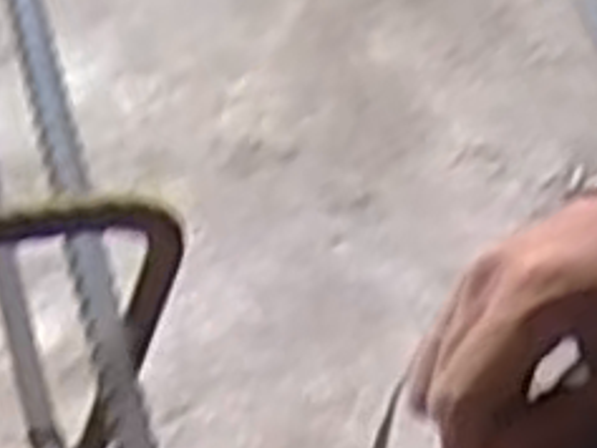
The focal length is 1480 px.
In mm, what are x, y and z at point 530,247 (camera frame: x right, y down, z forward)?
(72, 8, 484)

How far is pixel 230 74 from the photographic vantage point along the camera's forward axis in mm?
1891

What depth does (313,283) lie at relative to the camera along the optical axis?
172.2 centimetres

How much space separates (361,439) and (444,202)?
0.332 metres

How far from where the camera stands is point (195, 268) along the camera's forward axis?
1679mm

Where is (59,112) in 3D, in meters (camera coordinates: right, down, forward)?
(-0.064, -0.030, 0.395)

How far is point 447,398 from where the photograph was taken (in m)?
0.468

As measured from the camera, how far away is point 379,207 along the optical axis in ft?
5.851

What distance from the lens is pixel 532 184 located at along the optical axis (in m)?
1.818

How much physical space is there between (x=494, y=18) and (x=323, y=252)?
1.456 ft

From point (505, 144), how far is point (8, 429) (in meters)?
0.701

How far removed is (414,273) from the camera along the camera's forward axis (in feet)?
5.753

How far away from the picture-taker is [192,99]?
1863mm

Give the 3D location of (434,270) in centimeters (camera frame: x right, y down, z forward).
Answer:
(15.4, 5.5, 175.4)

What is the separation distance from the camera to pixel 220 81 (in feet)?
6.181
